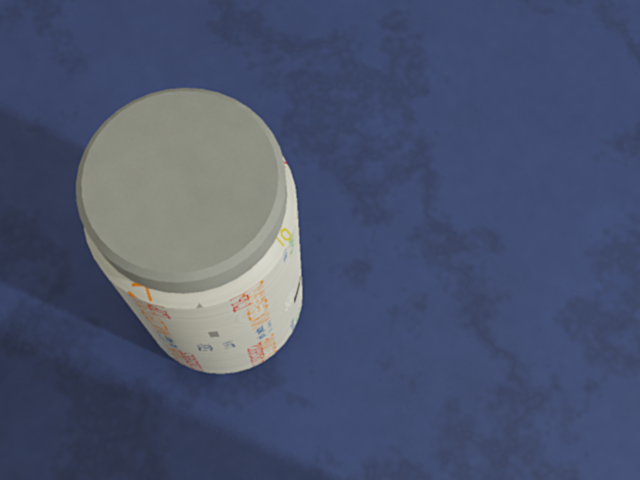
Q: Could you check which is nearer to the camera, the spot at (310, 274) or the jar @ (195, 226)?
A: the jar @ (195, 226)
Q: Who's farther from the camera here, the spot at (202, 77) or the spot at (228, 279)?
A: the spot at (202, 77)
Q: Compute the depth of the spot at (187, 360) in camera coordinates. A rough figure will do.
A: 334 millimeters
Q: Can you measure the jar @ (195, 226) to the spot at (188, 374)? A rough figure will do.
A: 126 millimeters
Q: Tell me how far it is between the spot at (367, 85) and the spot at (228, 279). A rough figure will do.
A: 172 millimeters
